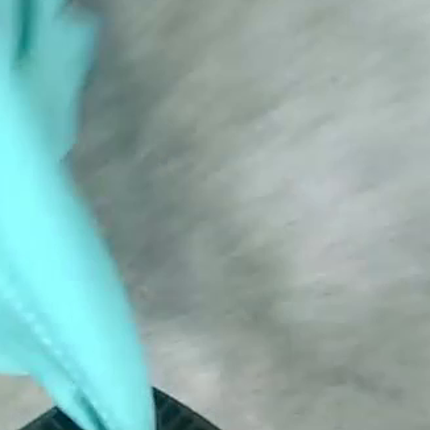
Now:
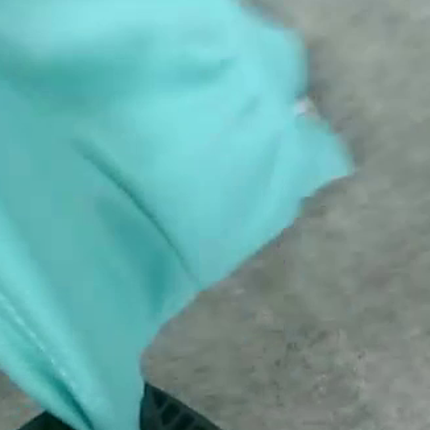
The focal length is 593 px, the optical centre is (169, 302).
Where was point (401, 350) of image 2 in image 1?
out of view
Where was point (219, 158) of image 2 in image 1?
out of view
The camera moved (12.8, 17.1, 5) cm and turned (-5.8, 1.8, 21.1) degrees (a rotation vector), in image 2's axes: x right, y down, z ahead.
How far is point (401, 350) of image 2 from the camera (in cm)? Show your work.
Match in image 1: out of view, so can't triangulate
Estimated depth ~ 30.7 cm
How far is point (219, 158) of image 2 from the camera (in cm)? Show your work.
Match in image 1: out of view, so can't triangulate
Estimated depth ~ 23.3 cm
